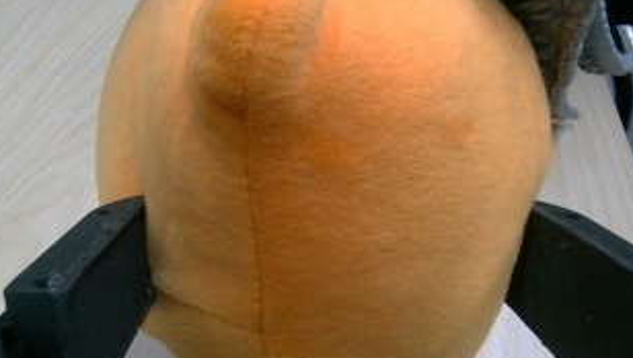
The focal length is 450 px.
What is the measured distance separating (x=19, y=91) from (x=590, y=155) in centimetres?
29.3

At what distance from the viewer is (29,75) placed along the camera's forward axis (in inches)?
10.09

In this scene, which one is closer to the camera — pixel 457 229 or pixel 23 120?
pixel 457 229

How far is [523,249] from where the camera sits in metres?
0.092

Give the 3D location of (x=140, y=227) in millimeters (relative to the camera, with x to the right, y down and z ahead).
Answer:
(-33, 9, 81)

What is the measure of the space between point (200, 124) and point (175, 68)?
12 millimetres

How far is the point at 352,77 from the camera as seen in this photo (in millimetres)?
59

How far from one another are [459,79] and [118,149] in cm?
6.6

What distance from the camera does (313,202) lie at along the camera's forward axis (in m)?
0.063

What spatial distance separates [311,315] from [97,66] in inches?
9.69

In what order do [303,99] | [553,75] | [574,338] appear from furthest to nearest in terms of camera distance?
[553,75] > [574,338] > [303,99]

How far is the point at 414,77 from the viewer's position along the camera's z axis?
0.062 meters

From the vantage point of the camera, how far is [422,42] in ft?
0.205

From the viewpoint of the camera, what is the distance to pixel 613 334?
0.233ft

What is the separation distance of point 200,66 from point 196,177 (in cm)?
1.7

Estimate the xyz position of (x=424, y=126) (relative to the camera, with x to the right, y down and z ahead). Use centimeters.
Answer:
(1.5, -0.7, 6.3)

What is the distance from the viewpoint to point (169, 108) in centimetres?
6.9

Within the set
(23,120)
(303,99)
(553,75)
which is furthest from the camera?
(23,120)

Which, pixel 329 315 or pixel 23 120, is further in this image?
pixel 23 120

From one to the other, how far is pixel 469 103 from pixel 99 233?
0.202 feet

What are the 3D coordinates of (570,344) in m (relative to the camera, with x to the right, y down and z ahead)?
(0.045, 0.029, 0.080)

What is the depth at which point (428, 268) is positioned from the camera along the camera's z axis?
0.223ft
